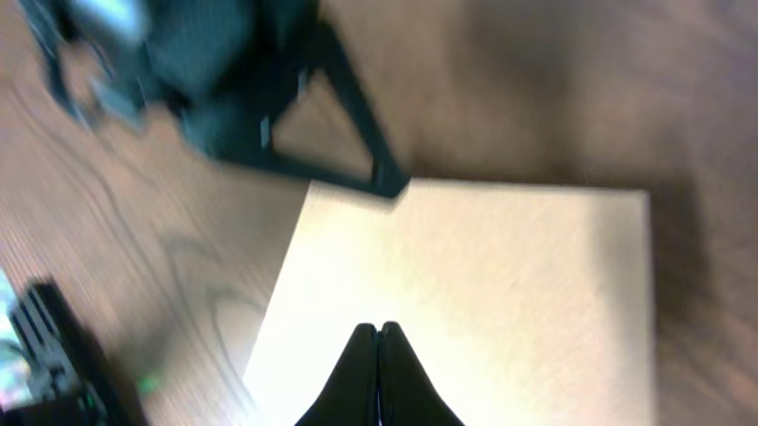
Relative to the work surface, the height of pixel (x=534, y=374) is 12 centimeters.
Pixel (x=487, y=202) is 11 centimeters above the work surface.
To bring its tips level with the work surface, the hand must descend 23 centimeters.
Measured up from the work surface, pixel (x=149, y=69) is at 26 centimeters.
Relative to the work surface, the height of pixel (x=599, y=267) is 11 centimeters.
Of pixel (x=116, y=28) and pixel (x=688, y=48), pixel (x=688, y=48) is lower.
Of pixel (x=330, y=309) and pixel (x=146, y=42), pixel (x=330, y=309) is lower.
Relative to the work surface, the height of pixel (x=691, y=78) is 0 centimeters.
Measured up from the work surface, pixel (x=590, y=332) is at 12 centimeters.
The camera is 32 centimeters above the work surface.
